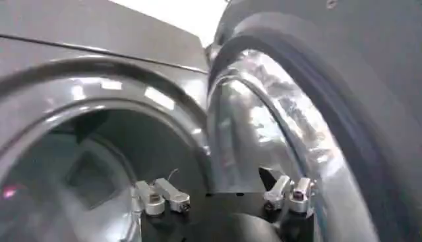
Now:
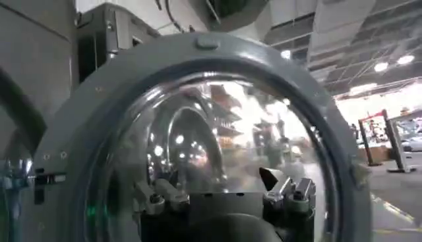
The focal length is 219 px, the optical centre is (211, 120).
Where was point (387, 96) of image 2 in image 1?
out of view
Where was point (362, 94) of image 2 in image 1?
out of view
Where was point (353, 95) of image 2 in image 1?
out of view
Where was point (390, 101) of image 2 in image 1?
out of view
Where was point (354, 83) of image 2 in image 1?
out of view
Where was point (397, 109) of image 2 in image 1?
out of view
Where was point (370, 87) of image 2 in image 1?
out of view
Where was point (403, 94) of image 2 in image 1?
out of view
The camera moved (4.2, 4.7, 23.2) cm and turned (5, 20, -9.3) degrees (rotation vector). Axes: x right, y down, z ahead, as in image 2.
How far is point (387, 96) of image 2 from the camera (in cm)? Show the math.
In image 1: out of view, so can't triangulate
Depth ≈ 523.1 cm
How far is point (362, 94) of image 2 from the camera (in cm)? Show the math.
In image 1: out of view, so can't triangulate
Depth ≈ 545.7 cm
